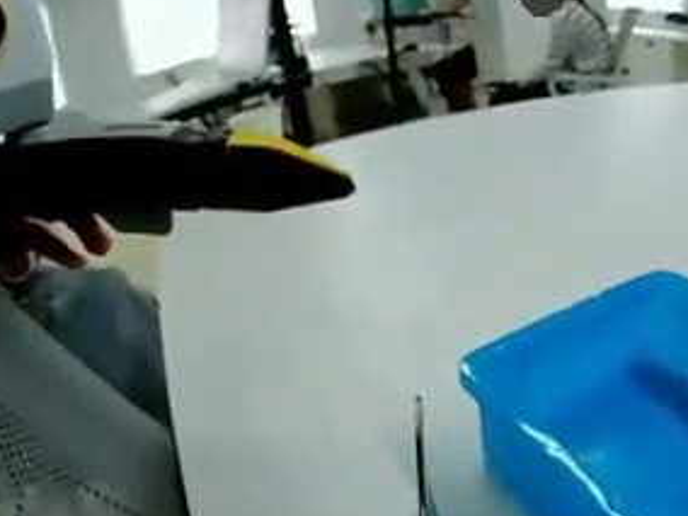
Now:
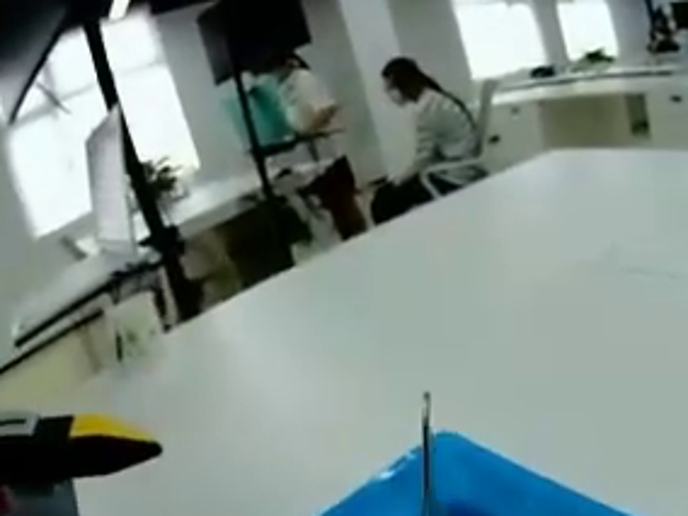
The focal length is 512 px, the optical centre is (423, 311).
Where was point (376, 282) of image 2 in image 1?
[525, 146]
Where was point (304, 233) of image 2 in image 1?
[419, 112]
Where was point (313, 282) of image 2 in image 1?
[444, 136]
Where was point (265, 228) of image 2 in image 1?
[379, 100]
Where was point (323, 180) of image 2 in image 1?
[447, 64]
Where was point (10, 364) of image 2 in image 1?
hidden
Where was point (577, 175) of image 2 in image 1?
out of view
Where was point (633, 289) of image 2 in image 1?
out of view
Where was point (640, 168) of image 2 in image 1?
out of view
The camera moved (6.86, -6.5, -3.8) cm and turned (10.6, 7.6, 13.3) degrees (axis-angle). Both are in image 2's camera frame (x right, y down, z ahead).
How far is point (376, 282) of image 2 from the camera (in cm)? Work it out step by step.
Match in image 1: (525, 146)
Lens distortion: too large to triangulate
Depth by eye ≈ 66.8 cm
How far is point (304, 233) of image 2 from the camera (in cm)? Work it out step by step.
Match in image 1: (419, 112)
Lens distortion: too large to triangulate
Depth by eye ≈ 237.8 cm
